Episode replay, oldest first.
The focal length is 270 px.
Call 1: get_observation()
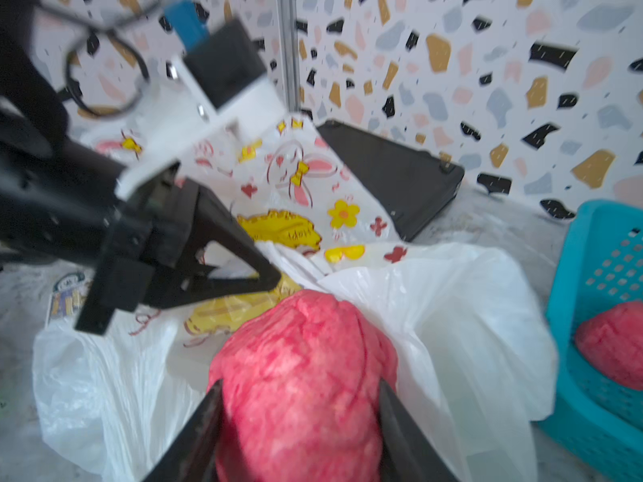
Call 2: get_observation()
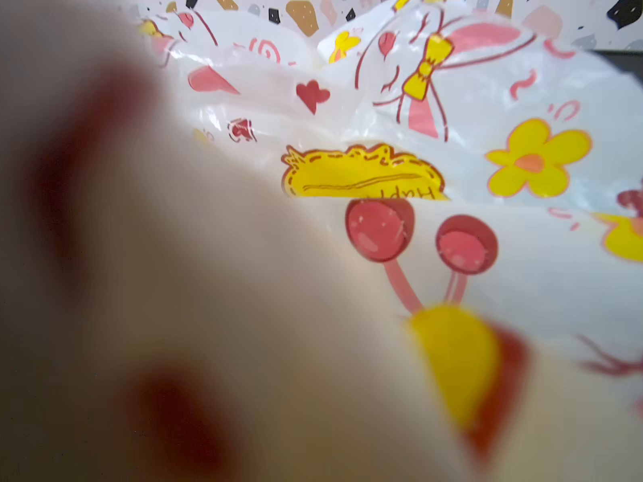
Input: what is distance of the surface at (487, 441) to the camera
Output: 1.6 in.
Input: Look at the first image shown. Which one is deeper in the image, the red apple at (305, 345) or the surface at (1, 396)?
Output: The surface at (1, 396), it's more distant.
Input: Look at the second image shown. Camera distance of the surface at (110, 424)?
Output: It's 1.5 in away.
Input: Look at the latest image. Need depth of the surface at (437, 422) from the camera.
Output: Around 2.1 in.
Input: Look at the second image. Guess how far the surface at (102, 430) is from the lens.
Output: 1.5 in or so.
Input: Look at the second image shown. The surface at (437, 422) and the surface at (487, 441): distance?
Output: About 0.6 in.
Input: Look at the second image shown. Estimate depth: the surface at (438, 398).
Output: It's roughly 2.0 in from the lens.
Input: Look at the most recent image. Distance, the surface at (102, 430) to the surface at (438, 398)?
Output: Around 2.2 in, point to point.
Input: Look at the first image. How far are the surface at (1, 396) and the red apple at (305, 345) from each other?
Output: They're about 16.1 in apart.
